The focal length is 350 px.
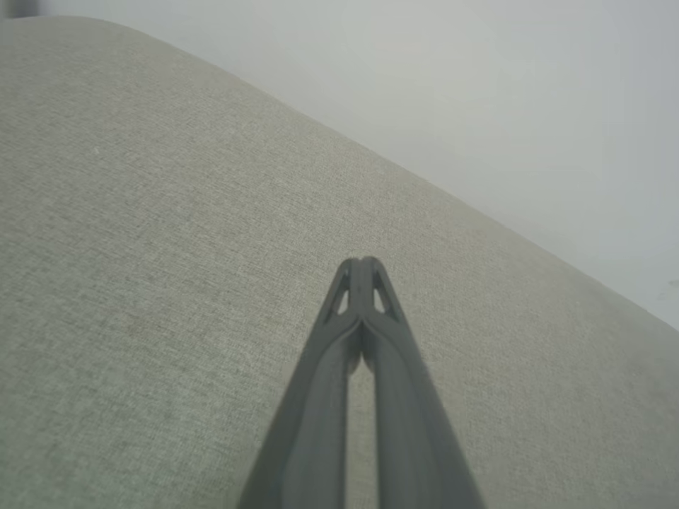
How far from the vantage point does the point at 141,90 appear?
314mm

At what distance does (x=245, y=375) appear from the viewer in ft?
0.600

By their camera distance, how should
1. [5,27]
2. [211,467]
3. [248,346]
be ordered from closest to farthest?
[211,467]
[248,346]
[5,27]

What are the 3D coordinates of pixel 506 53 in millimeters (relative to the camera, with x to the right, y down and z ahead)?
(265, -323, 512)

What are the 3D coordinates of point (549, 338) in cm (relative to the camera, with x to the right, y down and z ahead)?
(19.7, 8.0, 30.7)

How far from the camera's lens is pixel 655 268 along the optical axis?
678mm

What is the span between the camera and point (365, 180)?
14.49 inches

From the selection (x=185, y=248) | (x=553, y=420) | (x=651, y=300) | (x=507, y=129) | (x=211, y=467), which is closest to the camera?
(x=211, y=467)

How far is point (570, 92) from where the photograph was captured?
52.3 cm

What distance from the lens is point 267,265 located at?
0.763 feet

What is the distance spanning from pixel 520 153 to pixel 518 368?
47.8 centimetres

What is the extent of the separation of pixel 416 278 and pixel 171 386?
0.617ft

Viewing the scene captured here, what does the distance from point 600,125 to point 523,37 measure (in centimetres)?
20.7

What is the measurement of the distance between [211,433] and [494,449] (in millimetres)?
168

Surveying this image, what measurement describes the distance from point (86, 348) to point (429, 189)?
37.4 cm

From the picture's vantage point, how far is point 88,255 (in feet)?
0.626

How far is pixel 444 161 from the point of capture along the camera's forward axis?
64.4 cm

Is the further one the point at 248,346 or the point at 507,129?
the point at 507,129

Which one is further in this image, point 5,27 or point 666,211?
point 666,211

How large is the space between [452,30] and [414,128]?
0.166 meters

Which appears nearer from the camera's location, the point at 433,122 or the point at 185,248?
the point at 185,248

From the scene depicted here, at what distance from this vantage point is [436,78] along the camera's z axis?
56.1 cm

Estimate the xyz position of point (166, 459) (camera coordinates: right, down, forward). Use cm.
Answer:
(-7.2, 8.6, 15.1)
